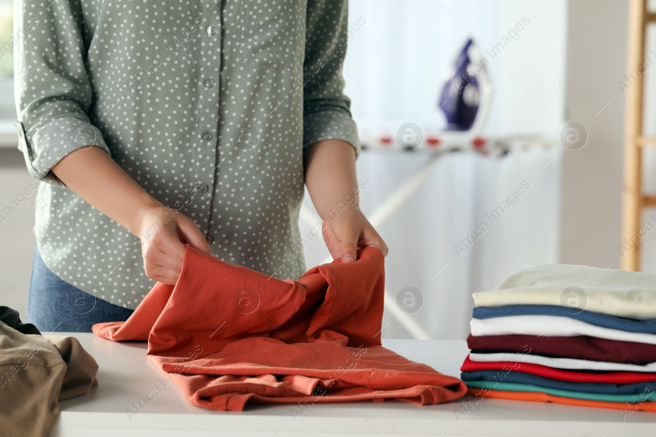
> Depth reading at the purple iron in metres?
The purple iron sits about 2.75 meters away.
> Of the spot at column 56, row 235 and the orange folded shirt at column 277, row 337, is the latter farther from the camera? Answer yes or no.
No.
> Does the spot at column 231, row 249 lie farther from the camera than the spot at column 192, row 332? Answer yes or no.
Yes.
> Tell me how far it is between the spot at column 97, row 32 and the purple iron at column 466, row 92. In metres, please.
Around 1.57 meters, point to point.
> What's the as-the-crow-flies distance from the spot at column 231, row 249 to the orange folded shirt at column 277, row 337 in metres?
0.31 meters
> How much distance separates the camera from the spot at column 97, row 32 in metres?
It's roughly 1.38 meters from the lens.
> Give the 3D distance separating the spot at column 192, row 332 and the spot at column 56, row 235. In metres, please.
roughly 0.40 meters
